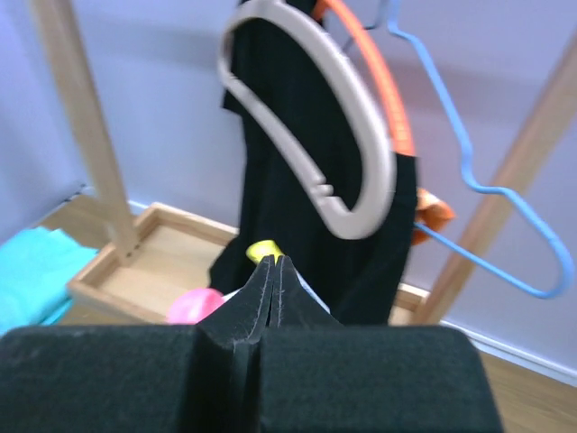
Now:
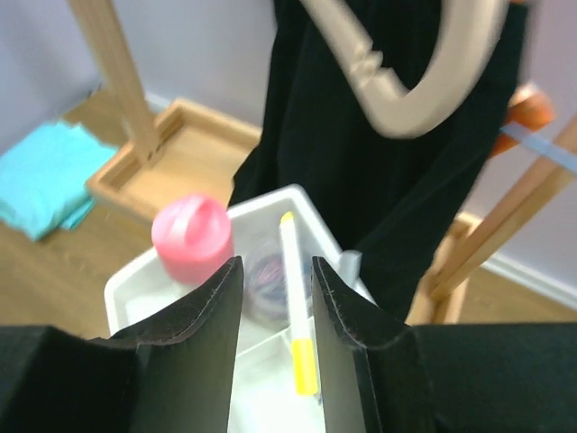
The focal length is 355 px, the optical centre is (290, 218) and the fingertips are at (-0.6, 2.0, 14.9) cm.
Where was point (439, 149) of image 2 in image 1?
[376, 243]
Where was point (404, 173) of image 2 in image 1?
[355, 260]
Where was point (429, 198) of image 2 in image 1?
[376, 278]
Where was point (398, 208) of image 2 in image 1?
[356, 286]
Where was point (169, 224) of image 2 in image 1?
[183, 312]
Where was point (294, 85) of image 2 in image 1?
[267, 195]
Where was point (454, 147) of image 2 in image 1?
[386, 242]
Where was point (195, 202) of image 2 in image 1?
[202, 294]
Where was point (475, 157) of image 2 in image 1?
[401, 247]
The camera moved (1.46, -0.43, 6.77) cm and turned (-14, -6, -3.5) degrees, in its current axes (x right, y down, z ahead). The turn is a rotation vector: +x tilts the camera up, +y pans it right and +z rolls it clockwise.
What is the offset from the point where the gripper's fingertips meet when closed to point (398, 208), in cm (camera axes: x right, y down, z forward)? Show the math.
In image 1: (356, 286)
Lens distortion: small
Corrected for the turn = (356, 286) rotated by (14, 6, 3.5) degrees = (392, 204)
Disparity in x = 392 - 398 = -6 px, too small to triangulate
Depth by eye ≈ 19.5 cm
Right of the camera = (x - centre x) × depth / focal length = (398 - 290) × 19.5 / 355 = 5.9 cm
Down from the camera = (y - centre y) × depth / focal length = (208 - 218) × 19.5 / 355 = -0.5 cm
Offset = (right, down, depth) - fingertips = (5.9, -0.5, 19.5) - (-0.6, 2.0, 14.9) = (6.5, -2.5, 4.6) cm
Between the fingers? no
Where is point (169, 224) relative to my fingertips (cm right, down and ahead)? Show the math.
In image 1: (183, 312)
Lens distortion: small
Corrected for the turn = (183, 312) rotated by (14, 6, 3.5) degrees = (223, 217)
Disparity in x = 223 - 169 = 54 px
Pixels from centre = 223 - 290 = -67 px
Depth = (focal length × move right - pixels from centre × move ahead) / disparity = (355 × 1.46 - (-67) × 6.77) / 54 = (518.3 - (-453.59)) / 54 = 971.89 / 54 = 18.0 cm
Right of the camera = (x - centre x) × depth / focal length = (169 - 290) × 18.0 / 355 = -6.1 cm
Down from the camera = (y - centre y) × depth / focal length = (224 - 218) × 18.0 / 355 = 0.3 cm
Offset = (right, down, depth) - fingertips = (-6.1, 0.3, 18.0) - (-0.6, 2.0, 14.9) = (-5.5, -1.7, 3.1) cm
Between the fingers? no
